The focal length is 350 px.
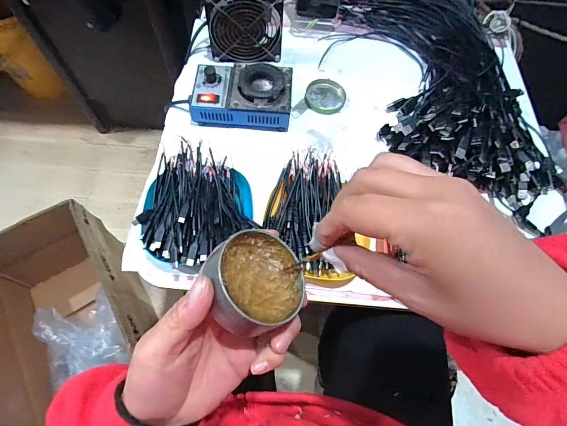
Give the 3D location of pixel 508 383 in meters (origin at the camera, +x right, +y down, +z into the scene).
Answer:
(0.114, 0.086, 0.177)

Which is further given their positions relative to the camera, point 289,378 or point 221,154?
point 289,378

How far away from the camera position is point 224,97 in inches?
20.49

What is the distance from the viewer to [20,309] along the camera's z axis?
2.702 ft

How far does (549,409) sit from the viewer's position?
0.162m

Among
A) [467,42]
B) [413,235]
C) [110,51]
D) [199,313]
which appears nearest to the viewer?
[413,235]

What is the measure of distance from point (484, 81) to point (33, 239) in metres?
1.049

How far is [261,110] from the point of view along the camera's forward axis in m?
0.519

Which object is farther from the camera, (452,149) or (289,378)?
(289,378)

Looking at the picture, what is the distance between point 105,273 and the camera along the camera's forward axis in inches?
28.02

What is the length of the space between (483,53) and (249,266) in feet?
1.857

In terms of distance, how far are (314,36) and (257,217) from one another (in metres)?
0.398

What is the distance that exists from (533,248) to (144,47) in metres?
0.888

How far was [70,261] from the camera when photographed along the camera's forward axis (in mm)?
966

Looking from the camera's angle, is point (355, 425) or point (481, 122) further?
point (481, 122)

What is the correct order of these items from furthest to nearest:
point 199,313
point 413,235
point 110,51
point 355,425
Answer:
point 110,51, point 355,425, point 199,313, point 413,235

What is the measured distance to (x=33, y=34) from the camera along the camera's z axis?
858mm

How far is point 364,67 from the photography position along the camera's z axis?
61.9 cm

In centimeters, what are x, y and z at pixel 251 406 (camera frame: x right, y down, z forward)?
(-4.0, 24.1, 43.4)

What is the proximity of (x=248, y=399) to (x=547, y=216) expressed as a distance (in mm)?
477

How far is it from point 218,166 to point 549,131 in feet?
3.083

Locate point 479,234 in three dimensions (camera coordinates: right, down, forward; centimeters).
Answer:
(8.9, 0.9, 15.8)

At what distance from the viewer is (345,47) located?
63.7 centimetres
